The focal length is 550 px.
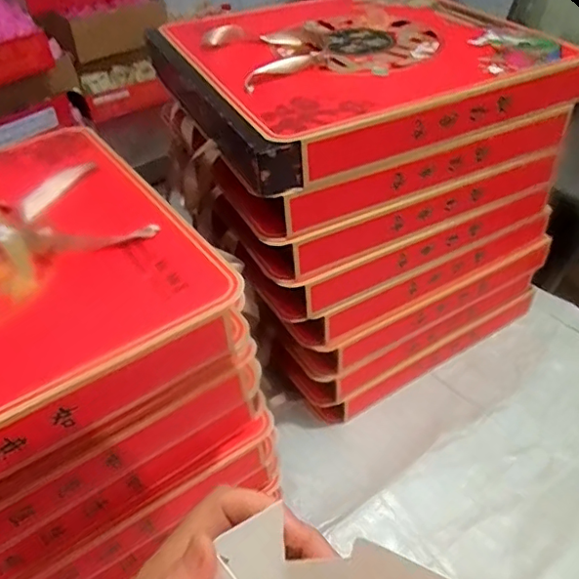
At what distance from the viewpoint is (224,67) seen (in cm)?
69.7

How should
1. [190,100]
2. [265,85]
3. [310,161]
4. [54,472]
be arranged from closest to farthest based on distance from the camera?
[54,472], [310,161], [265,85], [190,100]

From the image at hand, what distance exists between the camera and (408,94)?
2.137ft

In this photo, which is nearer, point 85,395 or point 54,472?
point 85,395

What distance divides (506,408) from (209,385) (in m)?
0.51

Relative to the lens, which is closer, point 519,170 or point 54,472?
point 54,472

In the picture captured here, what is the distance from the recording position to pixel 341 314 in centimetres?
73.4

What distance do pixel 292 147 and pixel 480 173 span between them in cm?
28.4

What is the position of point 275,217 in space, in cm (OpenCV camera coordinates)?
(-1.6, -8.3, 63.6)

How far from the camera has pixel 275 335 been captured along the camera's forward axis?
0.83 metres

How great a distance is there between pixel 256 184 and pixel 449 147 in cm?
24.8

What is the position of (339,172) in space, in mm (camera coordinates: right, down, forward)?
(56, -132, 618)

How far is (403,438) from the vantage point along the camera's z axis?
32.36 inches

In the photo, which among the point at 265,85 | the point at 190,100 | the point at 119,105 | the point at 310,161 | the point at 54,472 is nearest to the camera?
the point at 54,472

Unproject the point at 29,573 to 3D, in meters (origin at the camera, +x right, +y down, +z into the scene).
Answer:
(-0.252, 0.276, 0.540)

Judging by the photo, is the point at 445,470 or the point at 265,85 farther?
the point at 445,470

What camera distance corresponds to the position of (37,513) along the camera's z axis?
510 mm

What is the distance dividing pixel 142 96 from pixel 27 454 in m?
1.43

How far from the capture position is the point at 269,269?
2.230ft

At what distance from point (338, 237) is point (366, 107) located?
0.15 meters

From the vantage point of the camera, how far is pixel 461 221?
0.75 meters

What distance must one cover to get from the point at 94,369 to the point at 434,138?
46.0cm

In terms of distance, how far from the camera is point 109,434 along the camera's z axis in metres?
0.51
